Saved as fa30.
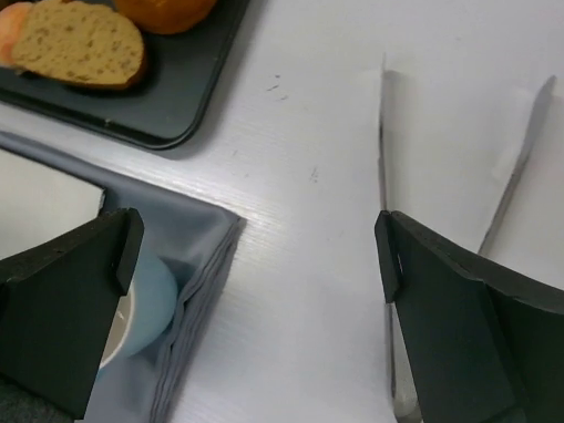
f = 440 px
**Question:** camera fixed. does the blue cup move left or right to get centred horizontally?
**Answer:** right

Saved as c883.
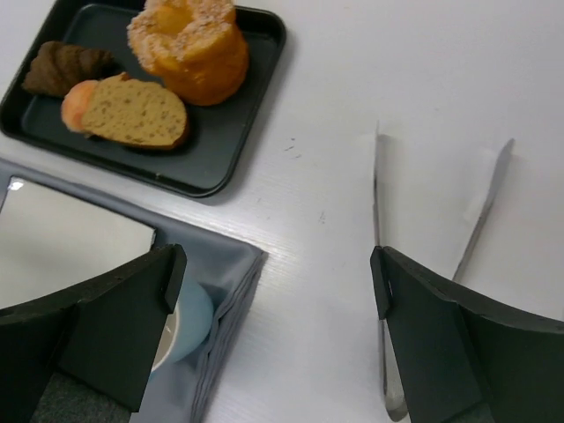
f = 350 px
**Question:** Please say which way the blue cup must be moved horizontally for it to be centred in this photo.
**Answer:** right

